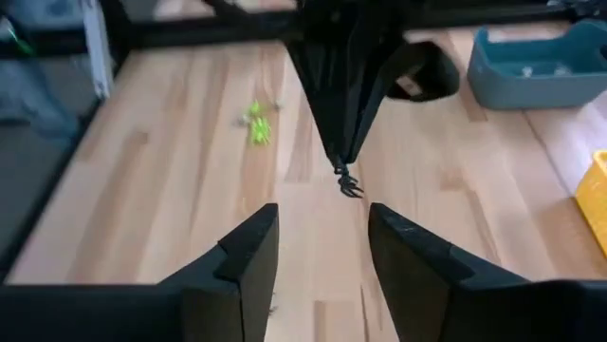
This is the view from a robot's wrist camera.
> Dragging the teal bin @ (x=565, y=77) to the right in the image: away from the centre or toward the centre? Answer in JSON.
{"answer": "away from the centre"}
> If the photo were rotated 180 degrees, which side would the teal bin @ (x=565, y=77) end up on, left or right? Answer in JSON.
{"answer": "left"}
